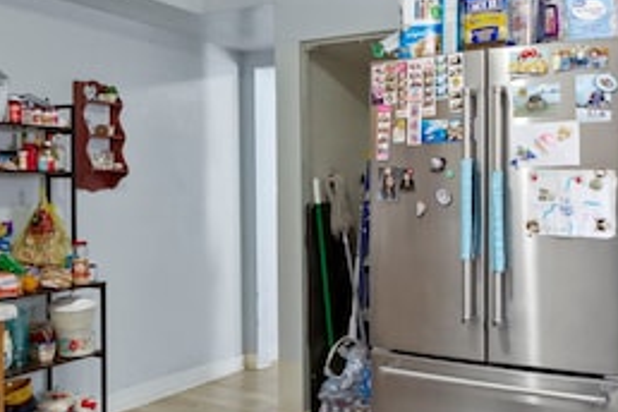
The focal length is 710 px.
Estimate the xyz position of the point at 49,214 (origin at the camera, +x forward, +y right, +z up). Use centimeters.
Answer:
(346, -127, -4)

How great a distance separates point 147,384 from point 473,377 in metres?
2.49

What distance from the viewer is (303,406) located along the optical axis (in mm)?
3936

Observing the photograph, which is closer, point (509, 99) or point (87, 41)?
point (509, 99)

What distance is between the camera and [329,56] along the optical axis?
408cm

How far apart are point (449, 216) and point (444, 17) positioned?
763 millimetres

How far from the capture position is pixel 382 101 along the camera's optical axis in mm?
2774

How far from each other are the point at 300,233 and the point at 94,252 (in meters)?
1.18

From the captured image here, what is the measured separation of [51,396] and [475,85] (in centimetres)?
249

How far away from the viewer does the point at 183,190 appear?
472 cm

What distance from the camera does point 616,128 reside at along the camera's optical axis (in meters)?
2.35

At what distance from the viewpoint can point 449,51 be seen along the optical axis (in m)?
2.67

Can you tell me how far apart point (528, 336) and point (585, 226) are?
43 centimetres

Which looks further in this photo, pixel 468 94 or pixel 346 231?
pixel 346 231

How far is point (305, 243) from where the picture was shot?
12.9 feet

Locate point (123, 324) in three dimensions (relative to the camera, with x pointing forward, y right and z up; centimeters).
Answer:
(424, -111, -70)

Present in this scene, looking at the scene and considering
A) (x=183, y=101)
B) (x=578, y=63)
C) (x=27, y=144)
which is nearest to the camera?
(x=578, y=63)

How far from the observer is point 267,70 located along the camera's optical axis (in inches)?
212

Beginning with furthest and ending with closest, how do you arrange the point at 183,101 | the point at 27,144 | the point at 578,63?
1. the point at 183,101
2. the point at 27,144
3. the point at 578,63

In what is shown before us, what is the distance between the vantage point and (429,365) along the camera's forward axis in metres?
2.67

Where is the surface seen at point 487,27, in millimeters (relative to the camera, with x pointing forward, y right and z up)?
(2639, 667, 669)

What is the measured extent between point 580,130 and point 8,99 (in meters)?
2.60

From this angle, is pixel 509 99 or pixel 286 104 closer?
pixel 509 99
